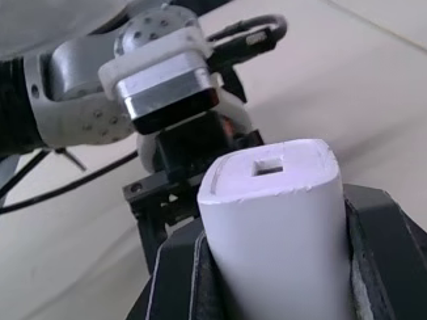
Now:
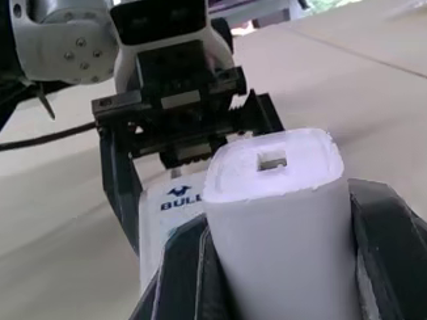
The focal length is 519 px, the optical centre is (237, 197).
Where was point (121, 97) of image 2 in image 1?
moved
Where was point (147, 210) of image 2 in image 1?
hidden
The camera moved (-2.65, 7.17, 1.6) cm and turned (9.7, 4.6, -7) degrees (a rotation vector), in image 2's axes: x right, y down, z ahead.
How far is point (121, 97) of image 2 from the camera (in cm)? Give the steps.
Match in image 1: it moved, so can't triangulate
Depth by eye ≈ 23.5 cm
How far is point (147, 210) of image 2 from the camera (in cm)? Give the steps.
Match in image 1: hidden, so can't triangulate
Depth by eye ≈ 19.6 cm
